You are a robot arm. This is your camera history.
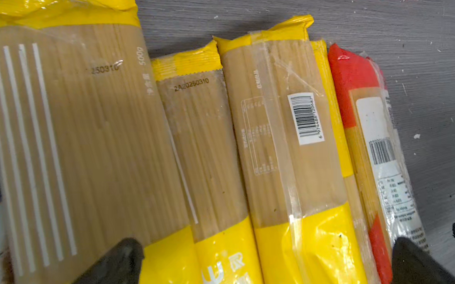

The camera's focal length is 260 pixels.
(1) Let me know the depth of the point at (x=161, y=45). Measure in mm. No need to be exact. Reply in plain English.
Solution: Roughly 221 mm.
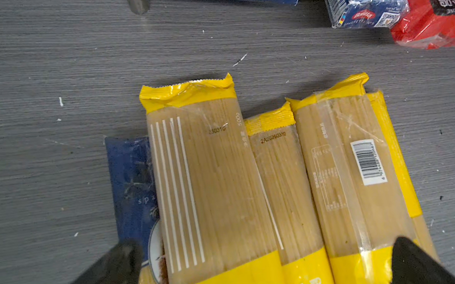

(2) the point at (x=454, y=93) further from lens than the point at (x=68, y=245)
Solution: yes
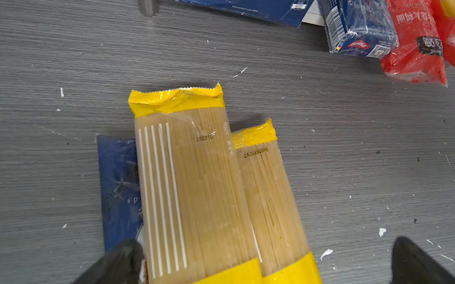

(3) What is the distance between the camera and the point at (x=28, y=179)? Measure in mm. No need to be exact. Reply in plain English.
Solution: Approximately 257 mm.
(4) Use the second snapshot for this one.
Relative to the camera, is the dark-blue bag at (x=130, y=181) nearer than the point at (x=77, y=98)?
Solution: yes
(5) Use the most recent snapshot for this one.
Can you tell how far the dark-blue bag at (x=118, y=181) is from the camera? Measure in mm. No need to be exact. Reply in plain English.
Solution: Its depth is about 240 mm.
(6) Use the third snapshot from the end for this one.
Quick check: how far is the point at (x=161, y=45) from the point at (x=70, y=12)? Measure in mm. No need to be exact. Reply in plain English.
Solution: It's about 68 mm.
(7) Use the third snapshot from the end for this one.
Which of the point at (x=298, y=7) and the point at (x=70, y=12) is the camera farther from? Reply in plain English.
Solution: The more distant is the point at (x=298, y=7).
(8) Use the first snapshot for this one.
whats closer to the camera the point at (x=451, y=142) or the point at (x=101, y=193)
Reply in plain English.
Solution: The point at (x=101, y=193) is closest.
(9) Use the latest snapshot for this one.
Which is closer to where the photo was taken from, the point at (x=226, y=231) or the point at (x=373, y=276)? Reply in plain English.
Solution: It looks like the point at (x=226, y=231) is nearer.
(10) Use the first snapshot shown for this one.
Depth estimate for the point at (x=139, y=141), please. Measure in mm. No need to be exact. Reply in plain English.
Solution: I'd say 169 mm.
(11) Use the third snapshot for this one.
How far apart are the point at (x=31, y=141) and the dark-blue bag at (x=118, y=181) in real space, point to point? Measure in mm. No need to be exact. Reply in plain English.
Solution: Estimated: 96 mm.
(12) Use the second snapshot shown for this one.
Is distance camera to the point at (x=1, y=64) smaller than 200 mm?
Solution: no
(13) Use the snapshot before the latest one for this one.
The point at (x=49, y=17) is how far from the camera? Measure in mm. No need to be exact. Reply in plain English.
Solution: 303 mm or so.
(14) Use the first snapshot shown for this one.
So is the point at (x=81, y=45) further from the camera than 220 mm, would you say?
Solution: no
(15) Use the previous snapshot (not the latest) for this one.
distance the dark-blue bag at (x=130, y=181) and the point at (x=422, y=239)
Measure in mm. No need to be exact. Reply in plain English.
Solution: 262 mm or so.
